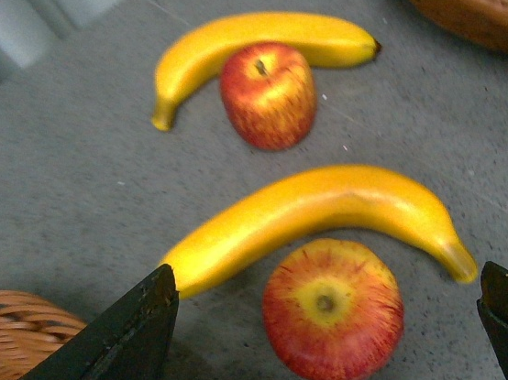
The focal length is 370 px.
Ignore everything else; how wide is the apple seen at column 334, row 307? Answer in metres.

0.066 m

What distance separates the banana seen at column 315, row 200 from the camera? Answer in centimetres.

21.9 cm

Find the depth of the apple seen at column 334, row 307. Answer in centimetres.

16.9 cm

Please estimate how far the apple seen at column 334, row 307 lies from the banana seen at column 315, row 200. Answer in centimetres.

7.0 cm

